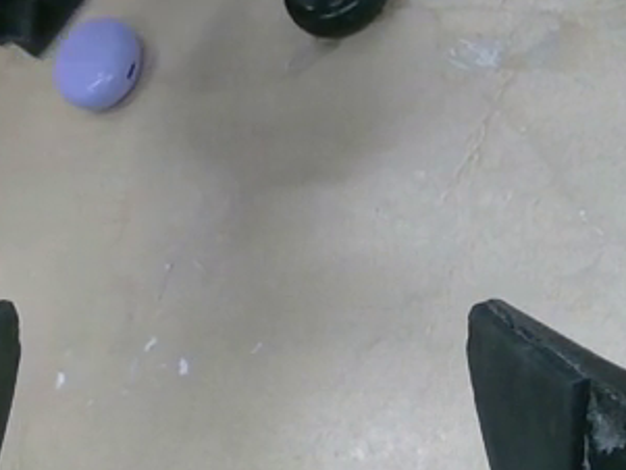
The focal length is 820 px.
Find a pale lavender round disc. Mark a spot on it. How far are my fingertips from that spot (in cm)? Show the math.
Where the fingertips would meet: at (242, 320), depth ≈ 15.0 cm
Pale lavender round disc: at (98, 61), depth ≈ 41.0 cm
Ahead = object depth - fingertip depth = 41.0 - 15.0 = 26.0 cm
Right of the fingertips ≈ -7.4 cm
Down from the fingertips ≈ -10.2 cm
Total distance = sqrt(ahead^2 + right^2 + down^2) = sqrt(26.0^2 + (-7.4)^2 + (-10.2)^2) = 28.9 cm
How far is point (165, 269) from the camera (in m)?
0.383
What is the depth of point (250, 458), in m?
0.338
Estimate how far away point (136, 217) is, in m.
0.400
